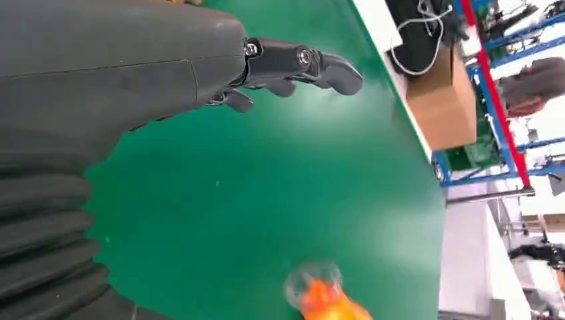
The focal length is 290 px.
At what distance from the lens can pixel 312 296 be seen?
319mm

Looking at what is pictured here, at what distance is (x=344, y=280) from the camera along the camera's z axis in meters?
0.406

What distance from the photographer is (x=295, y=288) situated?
1.080 feet

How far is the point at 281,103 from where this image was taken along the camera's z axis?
381mm
